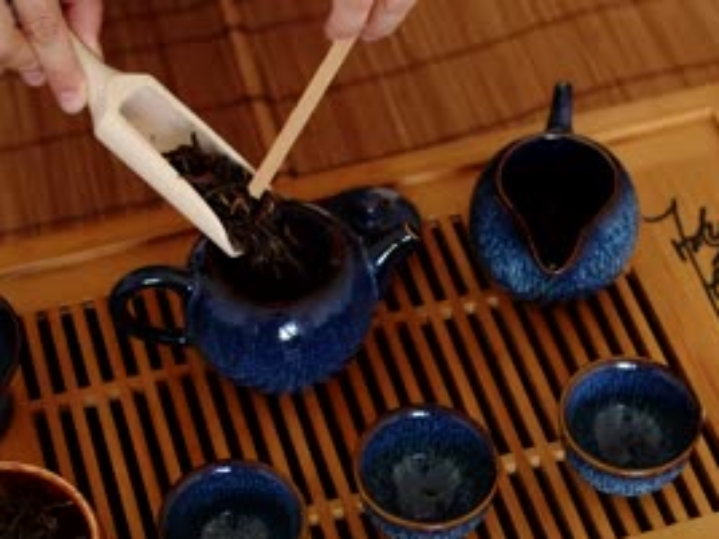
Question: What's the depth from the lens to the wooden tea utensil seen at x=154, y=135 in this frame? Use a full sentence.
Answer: The camera is separated from the wooden tea utensil seen at x=154, y=135 by 103.7 cm.

